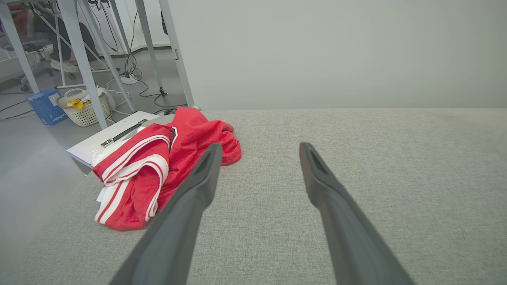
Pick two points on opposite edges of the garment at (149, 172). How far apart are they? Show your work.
True span: about 18.7 cm
Edge pixels: (99, 208), (222, 122)
Apparent span = sqrt((222 - 99)^2 + (208 - 122)^2) = 150 px
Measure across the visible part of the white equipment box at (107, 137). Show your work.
True span: about 30.8 cm
Edge pixels: (76, 162), (142, 111)
Apparent span = sqrt((142 - 76)^2 + (162 - 111)^2) = 83 px
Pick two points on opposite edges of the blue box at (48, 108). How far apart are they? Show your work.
True span: about 19.0 cm
Edge pixels: (40, 91), (56, 123)
Apparent span = sqrt((56 - 40)^2 + (123 - 91)^2) = 36 px
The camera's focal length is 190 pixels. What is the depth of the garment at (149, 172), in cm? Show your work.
Distance = focal length * true span / apparent span = 190 * 18.7 / 150 = 23.7 cm
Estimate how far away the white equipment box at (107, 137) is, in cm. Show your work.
Distance = focal length * true span / apparent span = 190 * 30.8 / 83 = 70.5 cm
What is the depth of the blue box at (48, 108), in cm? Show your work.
Distance = focal length * true span / apparent span = 190 * 19.0 / 36 = 100.3 cm
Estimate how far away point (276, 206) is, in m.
0.23
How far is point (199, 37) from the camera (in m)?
0.56
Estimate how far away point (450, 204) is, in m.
0.21
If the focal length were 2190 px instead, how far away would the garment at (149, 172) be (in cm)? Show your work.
Distance = focal length * true span / apparent span = 2190 * 18.7 / 150 = 273.0 cm
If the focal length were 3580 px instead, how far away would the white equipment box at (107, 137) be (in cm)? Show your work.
Distance = focal length * true span / apparent span = 3580 * 30.8 / 83 = 1328.5 cm
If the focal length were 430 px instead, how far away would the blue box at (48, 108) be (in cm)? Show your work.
Distance = focal length * true span / apparent span = 430 * 19.0 / 36 = 226.9 cm
